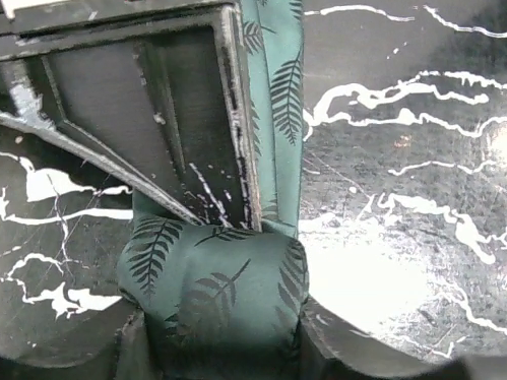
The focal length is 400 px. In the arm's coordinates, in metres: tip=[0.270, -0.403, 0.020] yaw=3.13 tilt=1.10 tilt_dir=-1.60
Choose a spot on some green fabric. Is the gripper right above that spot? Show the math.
Green fabric: pixel (220, 293)
Spot straight below the gripper: (227, 284)
Error right in the image ~ -0.004 m
Error up in the image ~ -0.007 m
Image right, in the arm's axes = (cos(yaw), sin(yaw)) = (cos(3.13), sin(3.13)) = (-1.000, 0.012)
Image up, in the arm's axes = (-sin(yaw), cos(yaw)) = (-0.012, -1.000)
Move = error right * image right + error up * image up = -0.004 * (-1.000, 0.012) + (-0.007) * (-0.012, -1.000) = (0.004, 0.007) m
New position = tip + move = (0.270, -0.403) + (0.004, 0.007) = (0.274, -0.396) m
Distance to move = sqrt(0.004**2 + 0.007**2) = 0.008 m
Lined up (within 0.02 m)? 0.008 < 0.02, so yes
